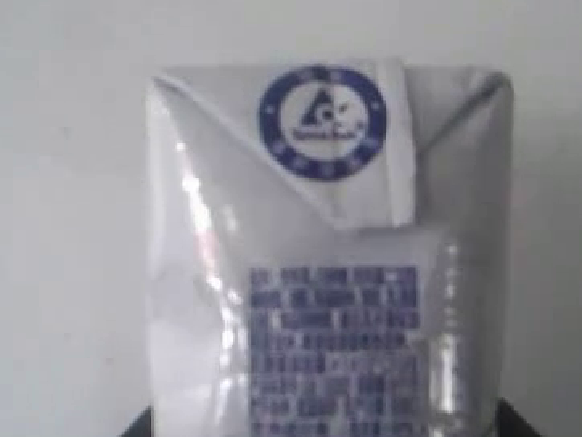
Tell which is farther away: the spot at pixel <270, 423> or the spot at pixel <545, 116>. Reply in plain English.

I think the spot at pixel <545, 116>.

Quick one: depth of the spot at pixel <422, 224>? A rough figure will do. Reply in plain English.

Approximately 3in.

What is the distance between the camera and the small carton at <330, 216>? A rough figure will do. Reply in plain English.

About 3in.

Range to the spot at pixel <431, 392>? A rough figure will do. Reply in plain English.

That's 3in.

How far off is the spot at pixel <428, 328> from whoever took this picture? A rough figure will do. Reply in plain English.

About 3in.

Say how far the spot at pixel <254, 415> is from the spot at pixel <545, 116>. A rough figure will do. Reply in plain English.

Estimated: 4in.

